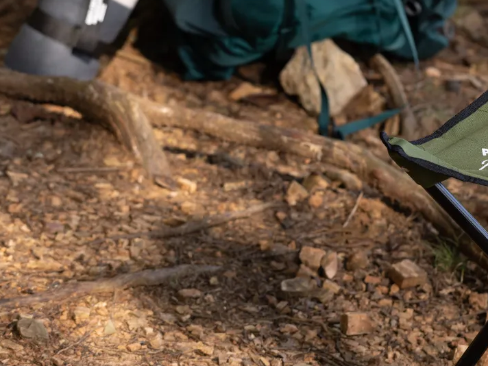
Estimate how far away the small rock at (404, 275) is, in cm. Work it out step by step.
Edges: (387, 274), (427, 275)
Physical span ≈ 12.2 cm
Span in the image = √((427 - 387)² + (275 - 274)²) = 40 px
Focal length ≈ 860 px
Depth = focal length × physical span / span in the image = 860 × 12.2 / 40 = 262.3 cm
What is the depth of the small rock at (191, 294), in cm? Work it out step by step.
Edges: (177, 294), (202, 292)
Physical span ≈ 7.0 cm
Span in the image = √((202 - 177)² + (294 - 292)²) = 25 px
Depth = focal length × physical span / span in the image = 860 × 7.0 / 25 = 240.8 cm
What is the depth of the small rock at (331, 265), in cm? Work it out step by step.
Edges: (330, 251), (330, 279)
Physical span ≈ 8.7 cm
Span in the image = 279 - 251 = 28 px
Depth = focal length × physical span / span in the image = 860 × 8.7 / 28 = 267.2 cm
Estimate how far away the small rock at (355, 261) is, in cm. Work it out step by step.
Edges: (345, 260), (369, 260)
Physical span ≈ 7.4 cm
Span in the image = 369 - 345 = 24 px
Depth = focal length × physical span / span in the image = 860 × 7.4 / 24 = 265.2 cm
